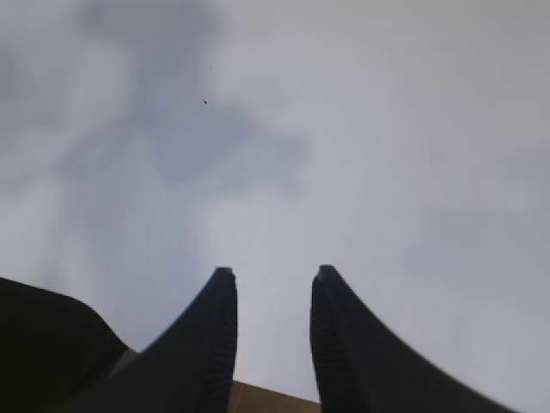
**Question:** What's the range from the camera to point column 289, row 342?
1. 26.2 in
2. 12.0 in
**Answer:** 2

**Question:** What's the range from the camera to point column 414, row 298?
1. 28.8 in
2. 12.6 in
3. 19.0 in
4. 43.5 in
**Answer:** 2

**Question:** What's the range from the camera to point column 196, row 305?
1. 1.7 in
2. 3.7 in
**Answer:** 2

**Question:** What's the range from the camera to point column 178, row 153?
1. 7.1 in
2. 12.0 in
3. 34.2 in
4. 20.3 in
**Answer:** 2

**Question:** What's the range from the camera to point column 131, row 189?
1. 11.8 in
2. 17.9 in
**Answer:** 1

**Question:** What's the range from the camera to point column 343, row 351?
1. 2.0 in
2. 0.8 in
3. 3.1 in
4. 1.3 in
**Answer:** 3

